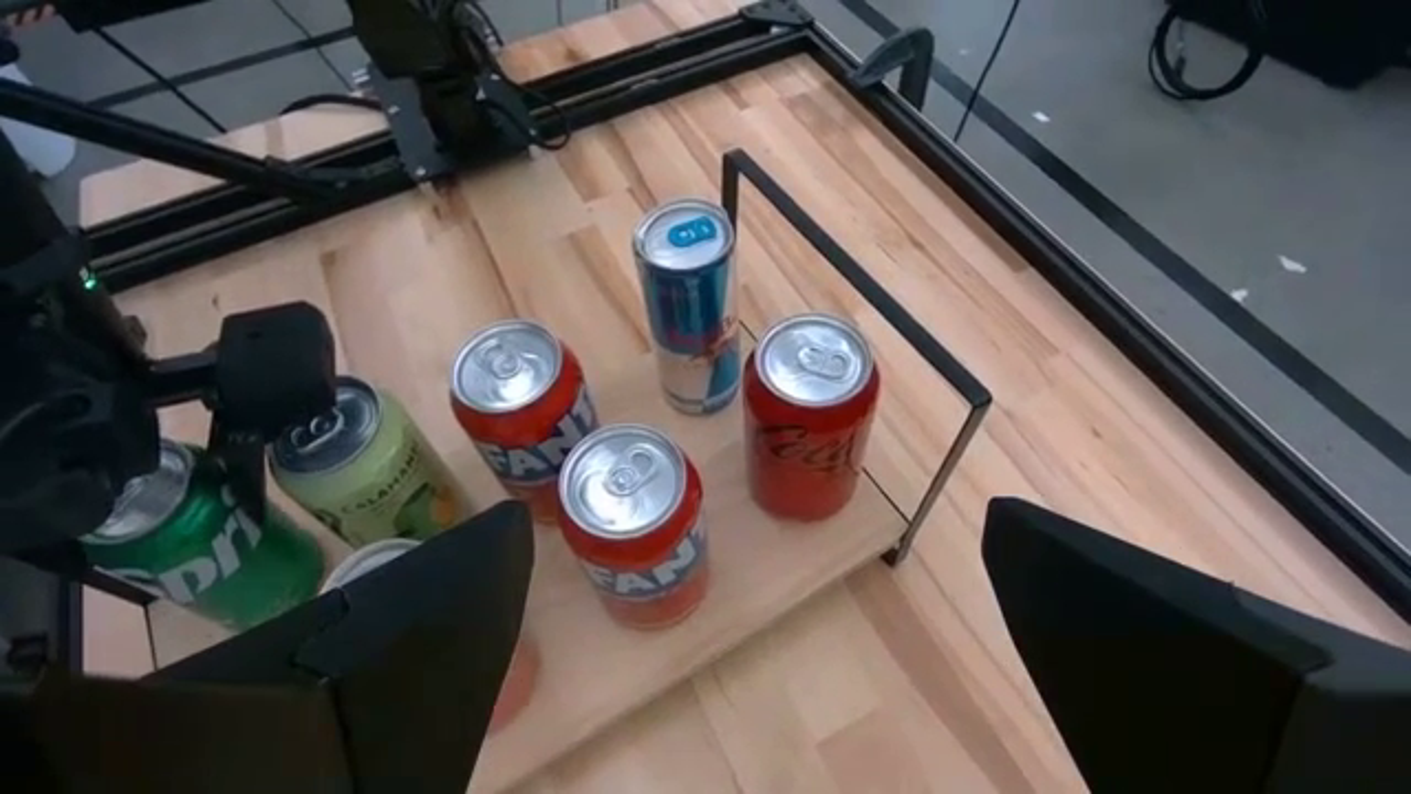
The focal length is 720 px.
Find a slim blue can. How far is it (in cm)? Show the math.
Pixel: (684, 239)
Edges: (646, 309), (734, 304)
Size in the image = sqrt((734 - 646)^2 + (309 - 304)^2) = 88 px
Actual size ≈ 4.8 cm
Distance = focal length * actual size / size in the image = 720 * 4.8 / 88 = 39.3 cm
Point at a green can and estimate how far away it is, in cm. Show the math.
Pixel: (356, 462)
Edges: (324, 522), (418, 432)
Size in the image = sqrt((418 - 324)^2 + (522 - 432)^2) = 130 px
Actual size ≈ 5.9 cm
Distance = focal length * actual size / size in the image = 720 * 5.9 / 130 = 32.7 cm
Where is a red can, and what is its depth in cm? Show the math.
Pixel: (810, 371)
Edges: (746, 416), (874, 416)
Size in the image = 874 - 746 = 128 px
Actual size ≈ 6.1 cm
Distance = focal length * actual size / size in the image = 720 * 6.1 / 128 = 34.3 cm
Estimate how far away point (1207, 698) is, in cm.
6.6
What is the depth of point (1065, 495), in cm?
46.9
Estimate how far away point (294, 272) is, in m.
0.62
